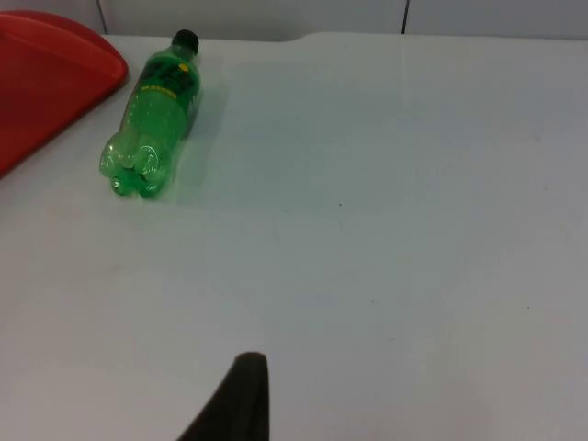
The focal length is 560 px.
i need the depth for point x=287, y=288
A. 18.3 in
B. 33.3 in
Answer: A. 18.3 in
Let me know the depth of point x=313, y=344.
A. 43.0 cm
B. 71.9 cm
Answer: A. 43.0 cm
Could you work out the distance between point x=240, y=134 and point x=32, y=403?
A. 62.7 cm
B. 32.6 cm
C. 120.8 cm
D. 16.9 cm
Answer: B. 32.6 cm
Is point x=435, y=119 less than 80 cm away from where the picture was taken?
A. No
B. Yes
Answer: B. Yes
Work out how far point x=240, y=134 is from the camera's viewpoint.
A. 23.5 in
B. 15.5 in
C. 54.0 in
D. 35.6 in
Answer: A. 23.5 in
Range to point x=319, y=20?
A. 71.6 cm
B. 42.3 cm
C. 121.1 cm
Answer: A. 71.6 cm
